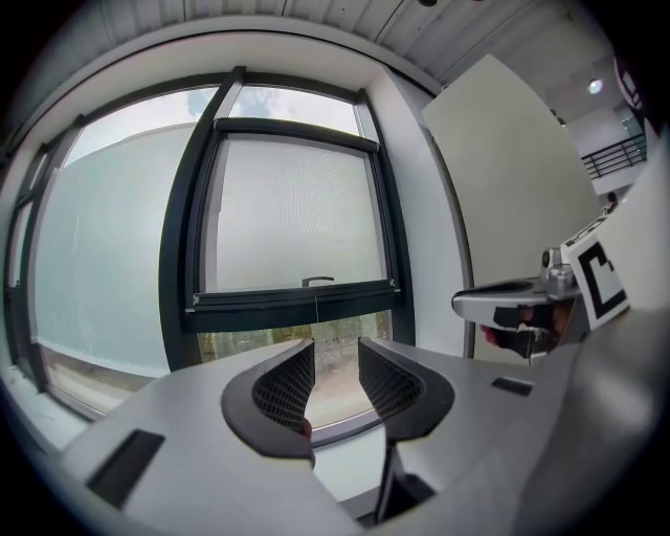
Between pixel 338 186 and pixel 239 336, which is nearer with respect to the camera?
pixel 239 336

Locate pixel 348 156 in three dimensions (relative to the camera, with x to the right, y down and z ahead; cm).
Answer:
(5.4, -49.6, 62.9)

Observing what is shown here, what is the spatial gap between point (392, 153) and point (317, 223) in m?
0.52

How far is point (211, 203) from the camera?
424mm

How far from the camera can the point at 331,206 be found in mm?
575

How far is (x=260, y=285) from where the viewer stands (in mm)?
461

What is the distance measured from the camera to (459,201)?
42.9 centimetres

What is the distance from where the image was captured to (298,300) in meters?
0.46

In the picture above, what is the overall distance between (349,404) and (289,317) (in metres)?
0.44

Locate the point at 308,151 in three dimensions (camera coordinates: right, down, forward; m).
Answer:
(-0.114, -0.471, 0.560)

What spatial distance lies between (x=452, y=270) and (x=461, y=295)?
0.44m

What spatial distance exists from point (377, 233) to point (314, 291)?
0.35 meters

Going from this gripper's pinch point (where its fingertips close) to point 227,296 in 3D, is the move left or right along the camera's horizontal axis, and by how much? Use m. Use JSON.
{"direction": "left", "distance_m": 0.310}

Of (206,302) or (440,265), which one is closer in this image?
(206,302)

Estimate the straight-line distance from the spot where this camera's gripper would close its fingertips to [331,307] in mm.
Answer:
397

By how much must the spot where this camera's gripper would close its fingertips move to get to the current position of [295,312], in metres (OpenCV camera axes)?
(-0.129, 0.086, 0.344)

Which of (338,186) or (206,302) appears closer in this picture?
(206,302)

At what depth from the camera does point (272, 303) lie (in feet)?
1.41

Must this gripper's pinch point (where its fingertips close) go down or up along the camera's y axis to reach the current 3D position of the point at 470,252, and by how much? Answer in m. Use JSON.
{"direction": "up", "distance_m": 0.095}

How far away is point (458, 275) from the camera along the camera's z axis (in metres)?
0.46

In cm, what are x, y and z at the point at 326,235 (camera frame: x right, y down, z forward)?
(-3.6, -11.1, 55.6)

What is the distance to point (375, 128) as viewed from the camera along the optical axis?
0.64m

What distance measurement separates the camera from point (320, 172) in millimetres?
573

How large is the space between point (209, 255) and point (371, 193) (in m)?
0.66

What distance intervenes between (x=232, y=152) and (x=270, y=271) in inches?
18.87
